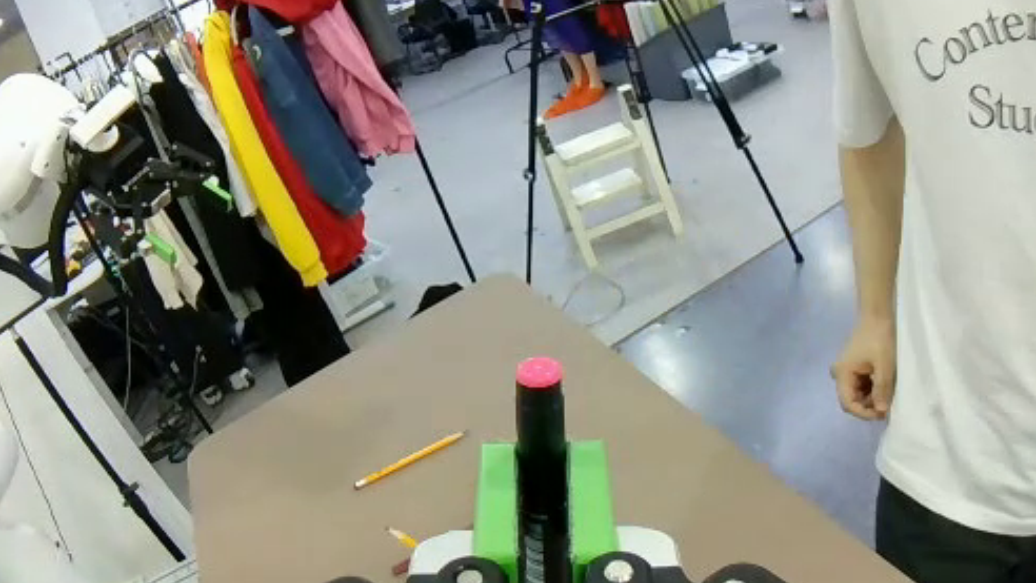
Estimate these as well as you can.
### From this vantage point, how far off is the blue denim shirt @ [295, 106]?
194.3 centimetres.

